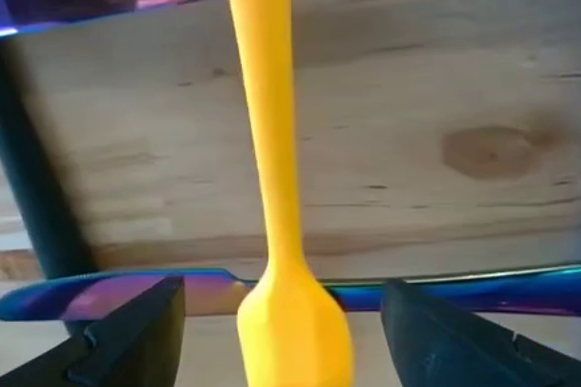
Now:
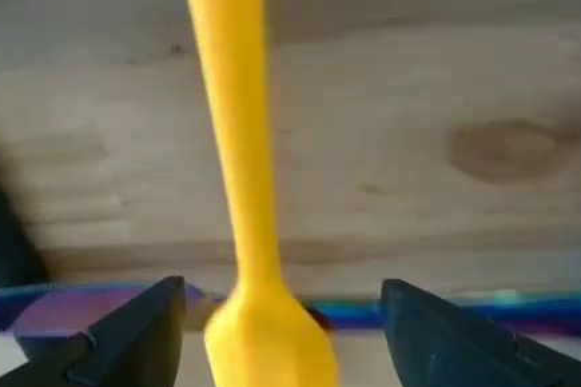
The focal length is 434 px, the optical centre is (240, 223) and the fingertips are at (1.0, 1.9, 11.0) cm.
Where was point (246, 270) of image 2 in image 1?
[275, 257]
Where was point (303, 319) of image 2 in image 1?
[324, 303]
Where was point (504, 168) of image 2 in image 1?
[489, 167]
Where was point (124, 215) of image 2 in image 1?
[168, 213]
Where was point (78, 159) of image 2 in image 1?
[131, 165]
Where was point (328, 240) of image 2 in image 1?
[345, 232]
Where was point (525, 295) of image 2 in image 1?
[514, 273]
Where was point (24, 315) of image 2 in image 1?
[73, 302]
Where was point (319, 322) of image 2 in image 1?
[339, 304]
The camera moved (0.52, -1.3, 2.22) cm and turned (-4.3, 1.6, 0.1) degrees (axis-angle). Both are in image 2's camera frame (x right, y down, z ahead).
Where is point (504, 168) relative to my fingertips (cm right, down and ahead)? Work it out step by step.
Match in image 1: (489, 167)
Lens distortion: small
With the camera's turn undone = (489, 167) rotated by (4.3, -1.6, -0.1) degrees = (476, 134)
Parallax in y = 134 - 168 = -34 px
Pixels from centre = 134 - 223 = -89 px
Depth = (focal length * move down - pixels from centre * move ahead) / parallax = (434 * (-1.3) - (-89) * 2.22) / (-34) = (-564.2 - (-197.58)) / (-34) = -366.62 / (-34) = 10.8 cm
Right of the camera = (x - centre x) * depth / focal length = (504 - 240) * 10.8 / 434 = 6.6 cm
Down from the camera = (y - centre y) * depth / focal length = (168 - 223) * 10.8 / 434 = -1.4 cm
Offset = (right, down, depth) - fingertips = (6.6, -1.4, 10.8) - (1.0, 1.9, 11.0) = (5.6, -3.3, -0.2) cm
Between the fingers? no
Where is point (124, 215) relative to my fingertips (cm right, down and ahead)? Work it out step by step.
Match in image 1: (168, 213)
Lens distortion: small
With the camera's turn undone = (168, 213) rotated by (4.3, -1.6, -0.1) degrees = (155, 180)
Parallax in y = 180 - 215 = -35 px
Pixels from centre = 180 - 223 = -43 px
Depth = (focal length * move down - pixels from centre * move ahead) / parallax = (434 * (-1.3) - (-43) * 2.22) / (-35) = (-564.2 - (-95.46)) / (-35) = -468.74 / (-35) = 13.4 cm
Right of the camera = (x - centre x) * depth / focal length = (124 - 240) * 13.4 / 434 = -3.6 cm
Down from the camera = (y - centre y) * depth / focal length = (215 - 223) * 13.4 / 434 = -0.2 cm
Offset = (right, down, depth) - fingertips = (-3.6, -0.2, 13.4) - (1.0, 1.9, 11.0) = (-4.6, -2.1, 2.4) cm
Between the fingers? no
